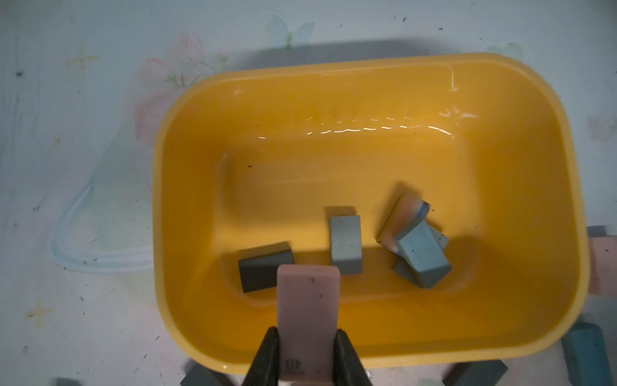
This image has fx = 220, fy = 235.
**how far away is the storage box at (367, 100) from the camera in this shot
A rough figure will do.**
6 in.

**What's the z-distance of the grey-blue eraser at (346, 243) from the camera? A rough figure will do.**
7 in.

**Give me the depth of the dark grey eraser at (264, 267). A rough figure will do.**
7 in.

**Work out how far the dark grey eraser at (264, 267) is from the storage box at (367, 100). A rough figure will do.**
6 in.

